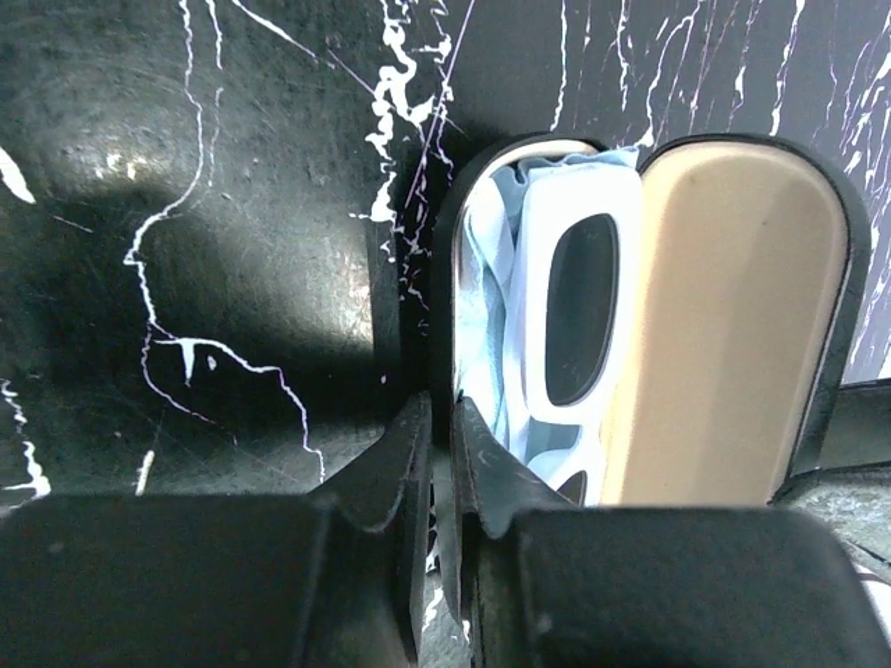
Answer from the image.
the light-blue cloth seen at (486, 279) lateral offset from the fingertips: right by 1.1 centimetres
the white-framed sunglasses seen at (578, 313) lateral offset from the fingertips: right by 3.5 centimetres
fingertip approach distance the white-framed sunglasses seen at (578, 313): 1.2 centimetres
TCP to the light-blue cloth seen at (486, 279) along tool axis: 0.7 centimetres
